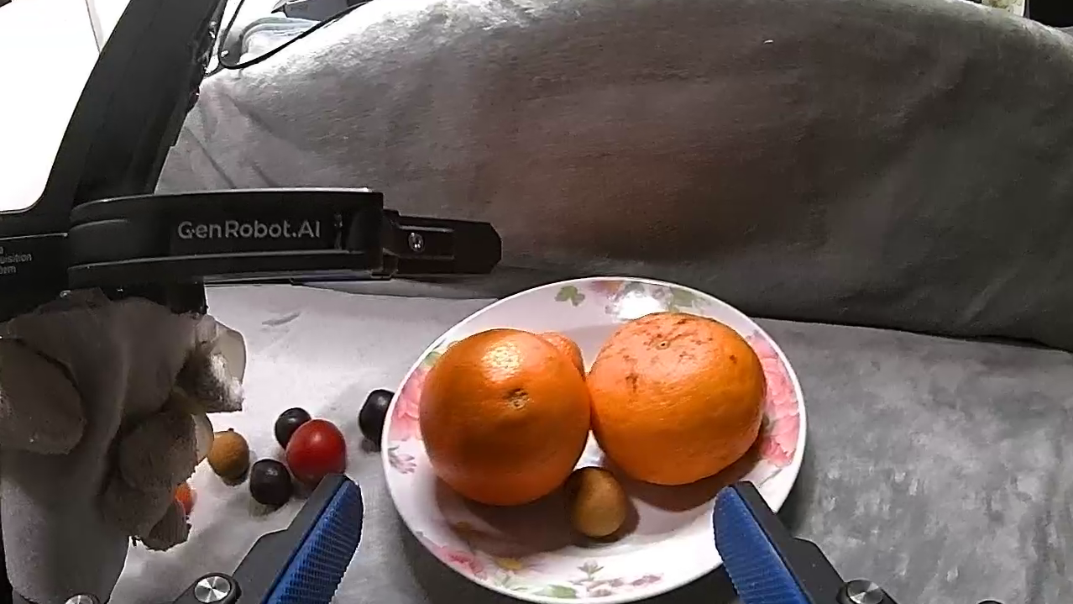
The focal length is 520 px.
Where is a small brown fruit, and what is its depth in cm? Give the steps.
Pixel: (599, 501)
Edge pixels: (568, 505), (629, 502)
Apparent size = sqrt((629 - 568)^2 + (505 - 502)^2) = 61 px
Physical size: about 2.3 cm
Depth = focal length * physical size / apparent size = 520 * 2.3 / 61 = 19.6 cm
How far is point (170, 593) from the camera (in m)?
0.190
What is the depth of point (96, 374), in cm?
9.8
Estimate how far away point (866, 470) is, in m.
0.189
